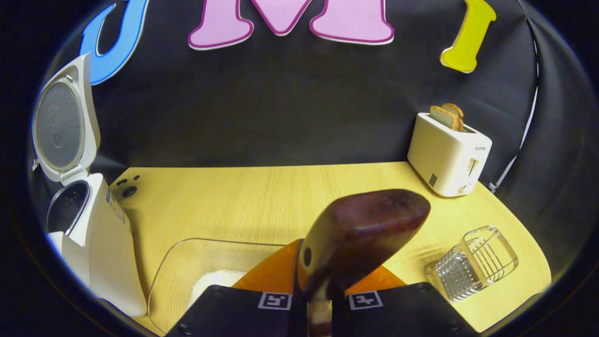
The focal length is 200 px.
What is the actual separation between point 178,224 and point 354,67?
1.632ft

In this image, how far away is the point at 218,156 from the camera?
19.13 inches

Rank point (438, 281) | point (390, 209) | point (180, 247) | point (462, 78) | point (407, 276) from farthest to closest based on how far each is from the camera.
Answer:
point (462, 78) → point (180, 247) → point (407, 276) → point (438, 281) → point (390, 209)

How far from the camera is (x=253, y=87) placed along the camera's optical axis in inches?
13.88

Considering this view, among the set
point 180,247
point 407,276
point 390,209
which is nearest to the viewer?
point 390,209

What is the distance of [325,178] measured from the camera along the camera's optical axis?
0.47 meters

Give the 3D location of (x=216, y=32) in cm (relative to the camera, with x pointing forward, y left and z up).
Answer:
(24.3, 15.6, 27.0)

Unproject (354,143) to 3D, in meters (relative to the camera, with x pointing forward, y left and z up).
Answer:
(0.476, -0.140, 0.071)

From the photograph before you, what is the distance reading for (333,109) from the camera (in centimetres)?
40.3

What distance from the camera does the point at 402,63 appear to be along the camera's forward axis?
31.5 cm

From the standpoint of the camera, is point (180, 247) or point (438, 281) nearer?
point (438, 281)

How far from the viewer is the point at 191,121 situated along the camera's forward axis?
0.40 m

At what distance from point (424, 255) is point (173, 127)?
0.61 m

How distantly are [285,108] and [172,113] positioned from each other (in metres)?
0.28

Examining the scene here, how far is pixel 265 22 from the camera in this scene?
23.9 cm

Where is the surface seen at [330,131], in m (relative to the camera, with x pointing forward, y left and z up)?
(0.448, -0.073, 0.097)

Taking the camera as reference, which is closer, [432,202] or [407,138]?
[432,202]

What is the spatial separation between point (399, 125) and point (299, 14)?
1.249 ft

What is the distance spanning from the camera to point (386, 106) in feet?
1.32

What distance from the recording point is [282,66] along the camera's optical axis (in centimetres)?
32.1

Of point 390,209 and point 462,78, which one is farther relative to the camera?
point 462,78

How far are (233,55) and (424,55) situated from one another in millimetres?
402

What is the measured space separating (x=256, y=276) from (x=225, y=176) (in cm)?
42.6
